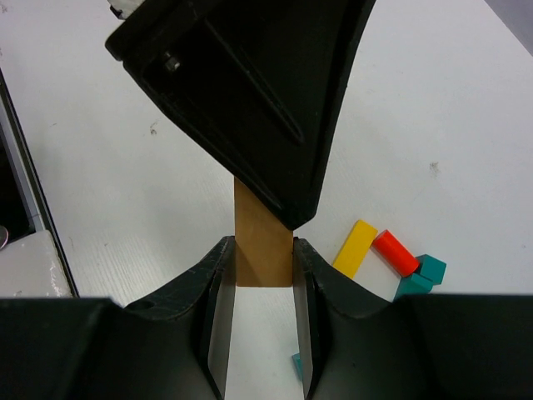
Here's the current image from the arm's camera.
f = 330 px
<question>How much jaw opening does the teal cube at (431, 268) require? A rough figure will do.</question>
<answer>approximately 28 mm</answer>
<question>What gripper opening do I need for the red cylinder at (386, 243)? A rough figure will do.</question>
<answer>approximately 24 mm</answer>
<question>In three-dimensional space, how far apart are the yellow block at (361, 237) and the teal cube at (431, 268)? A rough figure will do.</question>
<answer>approximately 80 mm</answer>
